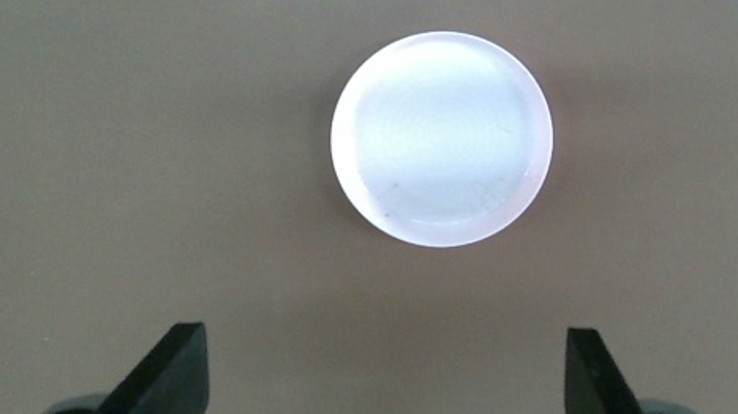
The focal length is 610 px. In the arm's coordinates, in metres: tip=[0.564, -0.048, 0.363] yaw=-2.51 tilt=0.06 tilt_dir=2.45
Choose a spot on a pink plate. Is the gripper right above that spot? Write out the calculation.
Pink plate: pixel (441, 138)
Going straight down, the gripper lands at: (408, 115)
Error right in the image ≈ 0.028 m
Error up in the image ≈ -0.021 m
Image right, in the arm's axes = (cos(yaw), sin(yaw)) = (cos(-2.51), sin(-2.51)) = (-0.807, -0.590)
Image up, in the arm's axes = (-sin(yaw), cos(yaw)) = (0.590, -0.807)
Move = error right × image right + error up × image up = 0.028 × (-0.807, -0.590) + (-0.021) × (0.590, -0.807) = (-0.035, 0.000) m
New position = tip + move = (0.564, -0.048) + (-0.035, 0.000) = (0.529, -0.048) m
Length of the move = √((-0.035)² + 0.000²) = 0.035 m
Lined up (within 0.02 m)? 0.035 ≥ 0.02, so no
